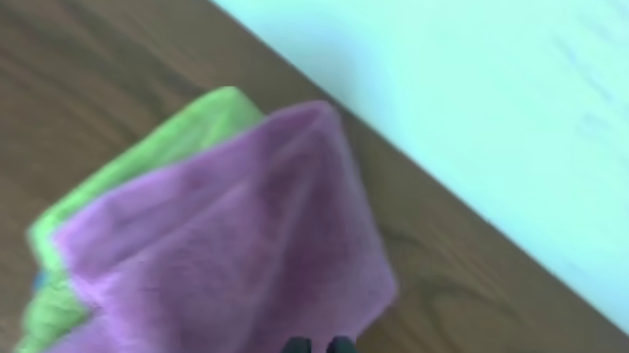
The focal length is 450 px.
The depth of the pale wall at pixel <532, 80> is thirty-three centimetres.
The depth of pixel <284, 85> is thirty-seven centimetres.
The camera is separated from pixel <82, 186> by twenty-seven centimetres.
The scene depth at pixel <510, 167> is thirty-nine centimetres.
Pixel <355, 30> appears at a camera distance of thirty-six centimetres.
Along the camera's viewing axis, pixel <439, 341> is thirty-five centimetres out.
In this image, the depth of pixel <424, 88> is roughly thirty-seven centimetres.
From the lens, pixel <155, 80> is about thirty-two centimetres away.
